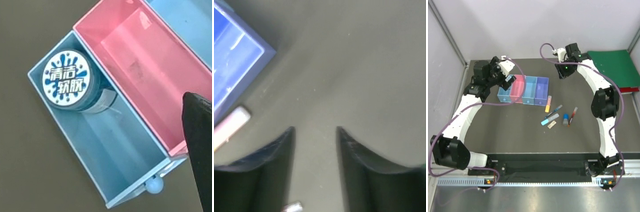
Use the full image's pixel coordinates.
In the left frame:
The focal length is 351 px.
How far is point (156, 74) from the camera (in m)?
0.40
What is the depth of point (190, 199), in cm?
35.6
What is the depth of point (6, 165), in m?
0.46
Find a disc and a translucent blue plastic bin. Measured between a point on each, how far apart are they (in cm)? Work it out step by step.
Disc: pixel (70, 80), depth: about 36.5 cm
Translucent blue plastic bin: pixel (118, 151), depth: about 39.8 cm
Offset in the image plane: about 9.9 cm
Depth offset = 39.8 - 36.5 = 3.3 cm
Distance = sqrt(offset in the image plane^2 + depth offset^2) = sqrt(9.9^2 + 3.3^2) = 10.4 cm
